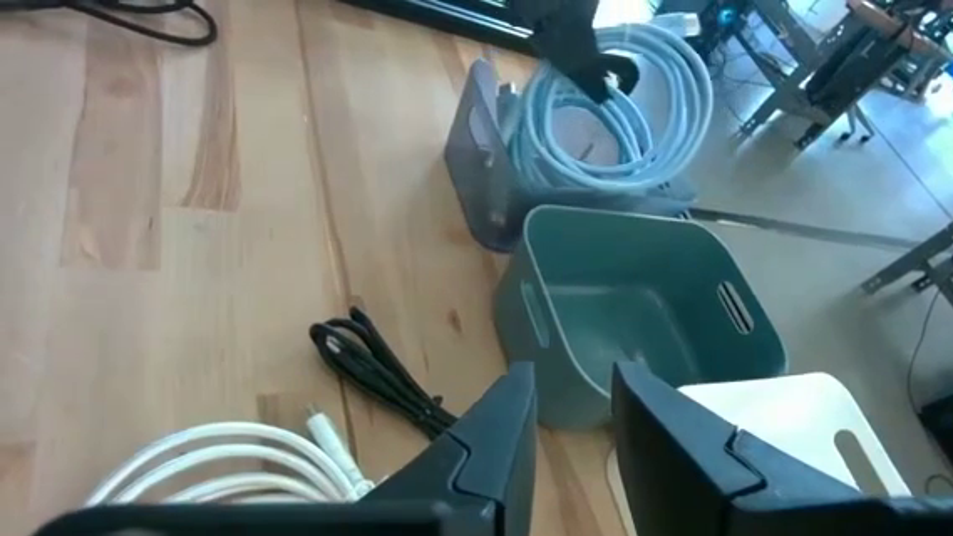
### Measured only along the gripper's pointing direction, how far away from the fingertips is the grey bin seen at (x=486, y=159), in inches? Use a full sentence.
The forward offset of the grey bin seen at (x=486, y=159) from the gripper's fingertips along the gripper's pointing direction is 13 inches.

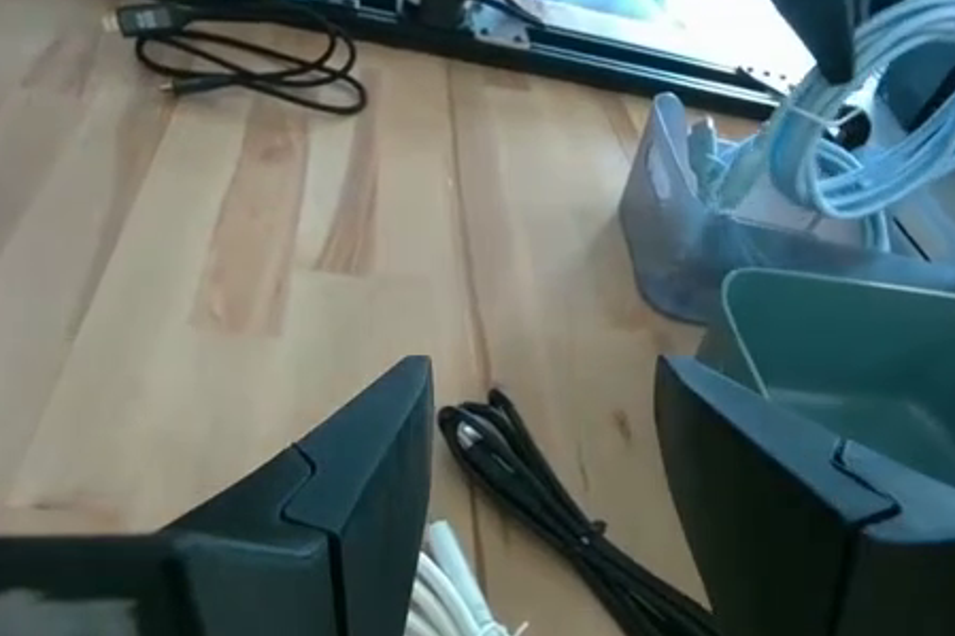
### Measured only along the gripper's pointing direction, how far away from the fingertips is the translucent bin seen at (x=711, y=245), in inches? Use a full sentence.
The forward offset of the translucent bin seen at (x=711, y=245) from the gripper's fingertips along the gripper's pointing direction is 11 inches.

